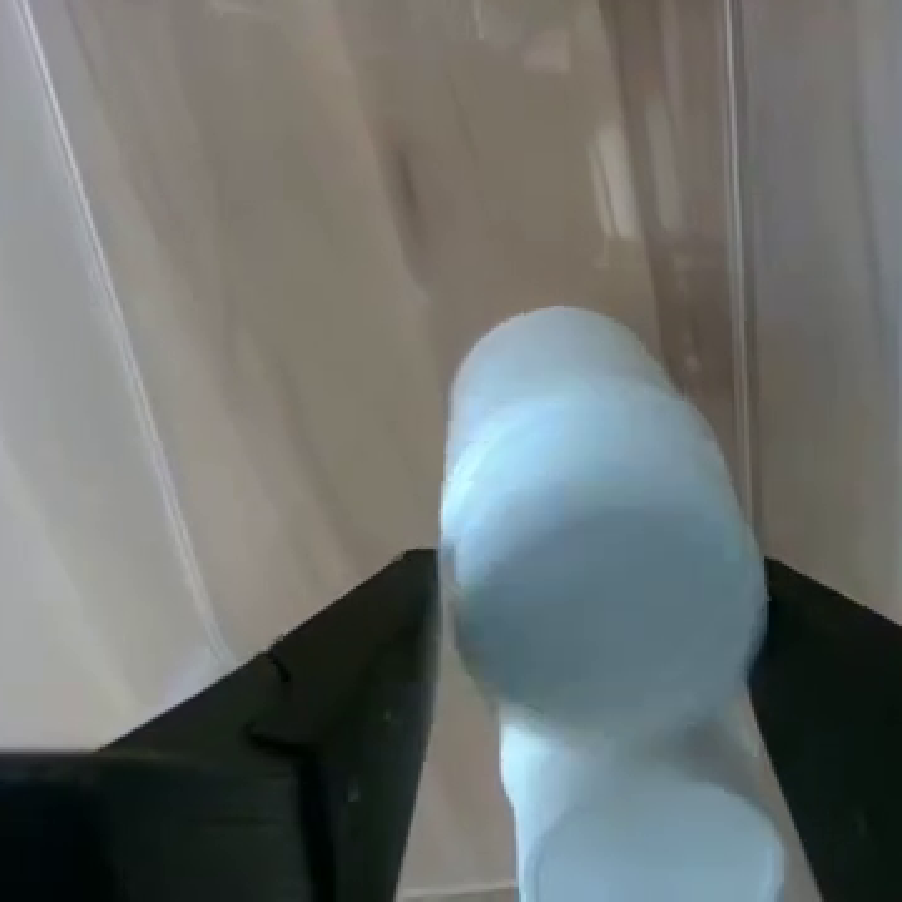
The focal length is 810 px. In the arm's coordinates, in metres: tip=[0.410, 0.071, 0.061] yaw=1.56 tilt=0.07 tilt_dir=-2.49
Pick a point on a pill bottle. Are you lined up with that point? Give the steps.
Pill bottle: at (597, 565)
Spot straight below the gripper: (604, 600)
Offset right in the picture ~ -0.001 m
Offset up in the picture ~ 0.014 m
Picture right, in the arm's axes = (cos(yaw), sin(yaw)) = (cos(1.56), sin(1.56)) = (0.011, 1.000)
Picture up, in the arm's axes = (-sin(yaw), cos(yaw)) = (-1.000, 0.011)
Move = offset right * picture right + offset up * picture up = -0.001 * (0.011, 1.000) + 0.014 * (-1.000, 0.011) = (-0.014, -0.001) m
Goal = tip + move = (0.410, 0.071) + (-0.014, -0.001) = (0.396, 0.070) m
Length of the move = sqrt((-0.014)**2 + (-0.001)**2) = 0.014 m
Lined up (within 0.02 m)? 0.014 < 0.02, so yes
